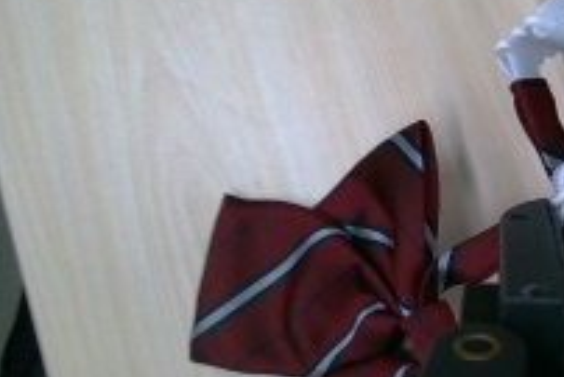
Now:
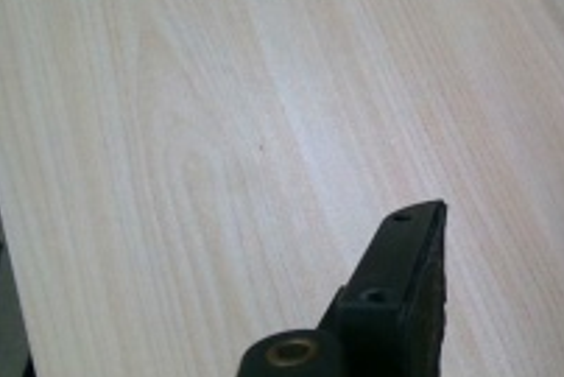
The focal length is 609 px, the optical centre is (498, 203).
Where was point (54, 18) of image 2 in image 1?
[59, 33]
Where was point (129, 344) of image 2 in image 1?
[133, 344]
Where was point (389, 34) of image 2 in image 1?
[377, 95]
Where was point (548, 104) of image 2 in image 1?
[508, 175]
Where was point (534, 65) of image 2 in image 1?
[499, 140]
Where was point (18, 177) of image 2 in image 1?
[25, 183]
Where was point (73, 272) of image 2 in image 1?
[80, 276]
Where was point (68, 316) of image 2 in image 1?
[75, 315]
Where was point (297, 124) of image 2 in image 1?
[291, 166]
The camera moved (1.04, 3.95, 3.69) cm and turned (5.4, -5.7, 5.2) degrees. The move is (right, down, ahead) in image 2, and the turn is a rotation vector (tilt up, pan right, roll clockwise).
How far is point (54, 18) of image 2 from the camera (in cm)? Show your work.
Same point in image 1: (59, 33)
Lens distortion: too large to triangulate
Depth ≈ 22.1 cm
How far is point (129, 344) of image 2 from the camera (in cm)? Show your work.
Same point in image 1: (133, 344)
Lens distortion: small
Without the rotation = (133, 344) rotated by (-5.4, 5.7, -5.2) degrees = (218, 426)
Disparity in x = 218 - 129 = 89 px
Pixels from centre = 218 - 498 = -280 px
Depth = (focal length * move right - pixels from centre * move ahead) / disparity = (609 * 1.04 - (-280) * 3.69) / 89 = (633.36 - (-1033.2)) / 89 = 1666.56 / 89 = 18.7 cm
